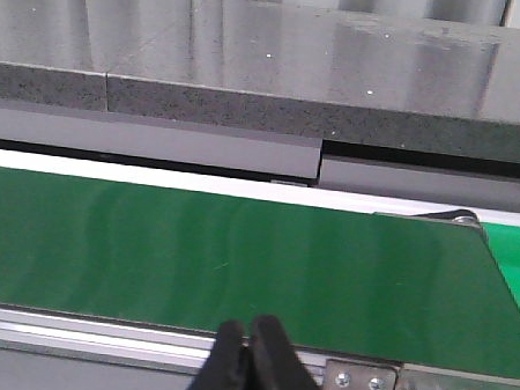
Which direction, left or right, aligns the end effector with the metal bracket seen at (x=359, y=388)? right
Along the gripper's pointing direction, how far is the fingertip plane from the metal bracket seen at (x=359, y=388)? No need to be exact. 0.13 m
